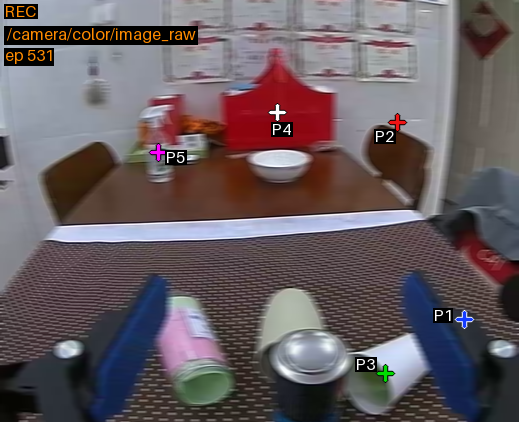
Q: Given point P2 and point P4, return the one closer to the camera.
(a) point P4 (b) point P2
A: (a)
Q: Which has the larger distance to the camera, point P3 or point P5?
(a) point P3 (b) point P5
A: (b)
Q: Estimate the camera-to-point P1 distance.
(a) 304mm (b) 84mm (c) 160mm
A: (b)
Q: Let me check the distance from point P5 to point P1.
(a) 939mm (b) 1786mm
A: (a)
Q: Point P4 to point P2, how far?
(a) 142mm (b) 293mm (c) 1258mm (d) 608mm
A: (d)
